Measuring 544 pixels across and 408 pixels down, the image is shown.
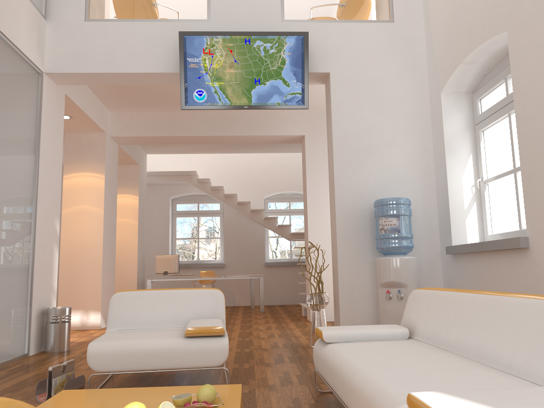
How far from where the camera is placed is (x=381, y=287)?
4.66 m

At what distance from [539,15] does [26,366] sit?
498cm

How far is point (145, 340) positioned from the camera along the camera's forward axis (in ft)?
10.3

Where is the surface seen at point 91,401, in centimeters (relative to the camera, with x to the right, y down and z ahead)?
(-92, 100, 239)

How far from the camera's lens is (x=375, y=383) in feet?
5.96

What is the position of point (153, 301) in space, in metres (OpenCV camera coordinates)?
(-0.94, 0.77, 3.74)

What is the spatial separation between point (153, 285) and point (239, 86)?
7.25 meters

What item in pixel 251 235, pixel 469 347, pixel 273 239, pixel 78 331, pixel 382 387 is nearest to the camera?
pixel 382 387

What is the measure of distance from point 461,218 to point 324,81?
7.19 feet

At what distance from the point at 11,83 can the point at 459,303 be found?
4.35 metres

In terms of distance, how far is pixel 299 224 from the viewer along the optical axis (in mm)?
13605

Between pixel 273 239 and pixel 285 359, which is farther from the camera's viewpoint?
pixel 273 239

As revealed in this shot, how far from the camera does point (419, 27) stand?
17.8 ft

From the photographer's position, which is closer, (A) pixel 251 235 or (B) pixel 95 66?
(B) pixel 95 66

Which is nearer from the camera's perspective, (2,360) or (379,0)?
(2,360)

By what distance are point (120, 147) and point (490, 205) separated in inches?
238

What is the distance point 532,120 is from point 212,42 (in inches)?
126

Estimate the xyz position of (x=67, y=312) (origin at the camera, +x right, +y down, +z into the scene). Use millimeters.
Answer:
(-2176, 1152, 5019)

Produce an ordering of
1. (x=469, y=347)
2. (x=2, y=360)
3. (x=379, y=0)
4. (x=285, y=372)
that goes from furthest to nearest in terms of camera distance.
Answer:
(x=379, y=0)
(x=2, y=360)
(x=285, y=372)
(x=469, y=347)

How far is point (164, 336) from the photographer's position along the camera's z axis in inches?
129

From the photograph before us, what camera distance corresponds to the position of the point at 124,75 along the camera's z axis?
5.27 meters

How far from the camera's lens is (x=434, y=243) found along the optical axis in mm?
5077

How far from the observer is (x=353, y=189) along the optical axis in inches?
202
